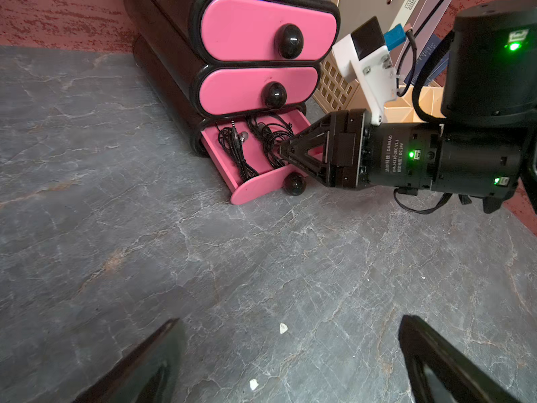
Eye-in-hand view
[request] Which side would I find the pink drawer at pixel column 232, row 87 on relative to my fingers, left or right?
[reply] left
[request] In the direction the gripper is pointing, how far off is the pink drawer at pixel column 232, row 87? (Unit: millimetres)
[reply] 214 millimetres
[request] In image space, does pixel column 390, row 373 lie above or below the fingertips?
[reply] below
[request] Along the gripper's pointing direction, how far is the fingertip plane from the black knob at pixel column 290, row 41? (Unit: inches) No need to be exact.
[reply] 8 inches
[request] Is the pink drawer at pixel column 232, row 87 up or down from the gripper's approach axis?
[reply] up
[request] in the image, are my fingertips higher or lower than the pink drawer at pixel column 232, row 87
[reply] lower
